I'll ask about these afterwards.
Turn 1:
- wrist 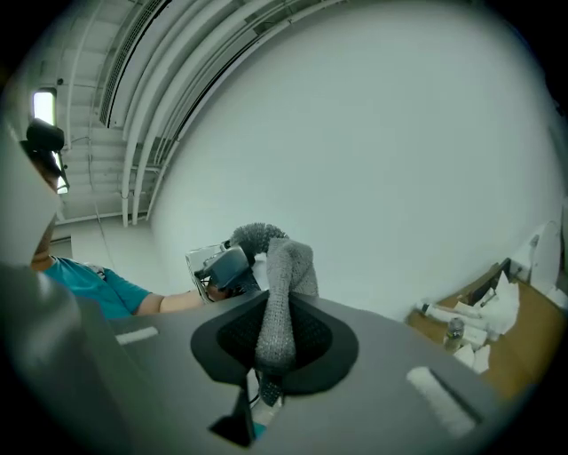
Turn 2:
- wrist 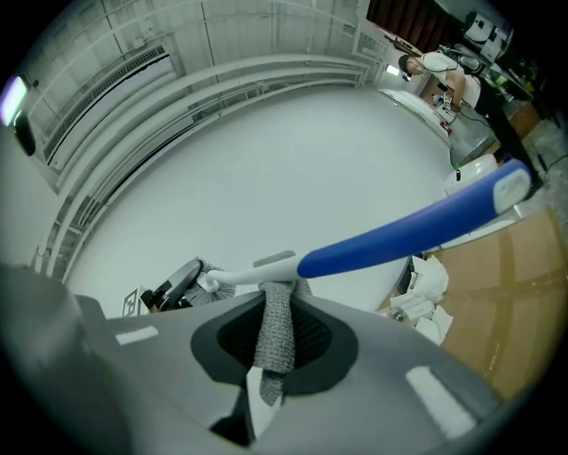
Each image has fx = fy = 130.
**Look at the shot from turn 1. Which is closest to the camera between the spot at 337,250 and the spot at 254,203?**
The spot at 337,250

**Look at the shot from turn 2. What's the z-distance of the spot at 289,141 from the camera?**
0.937 m

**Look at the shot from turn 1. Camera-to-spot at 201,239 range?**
1.045 m

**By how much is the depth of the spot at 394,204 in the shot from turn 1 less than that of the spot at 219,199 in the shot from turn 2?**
0.323 m

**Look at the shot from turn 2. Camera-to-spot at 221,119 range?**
1.085 m

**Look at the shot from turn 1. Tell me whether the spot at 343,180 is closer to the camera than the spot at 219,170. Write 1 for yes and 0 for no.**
1

